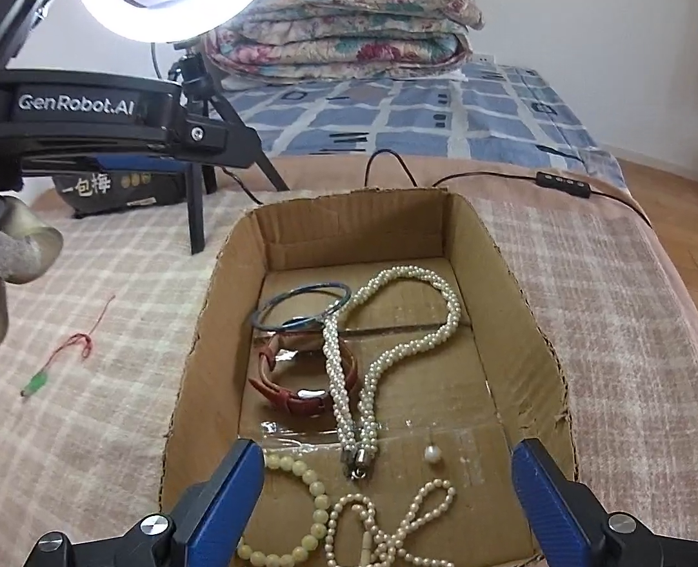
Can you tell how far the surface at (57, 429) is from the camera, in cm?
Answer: 23.1 cm.
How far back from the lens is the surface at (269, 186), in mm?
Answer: 465 mm.
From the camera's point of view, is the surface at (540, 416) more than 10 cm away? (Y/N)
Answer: Y.
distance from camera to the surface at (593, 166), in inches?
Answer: 20.0 in.
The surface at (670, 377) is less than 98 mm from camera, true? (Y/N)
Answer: N.
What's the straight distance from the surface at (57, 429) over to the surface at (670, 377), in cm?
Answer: 45.5 cm.
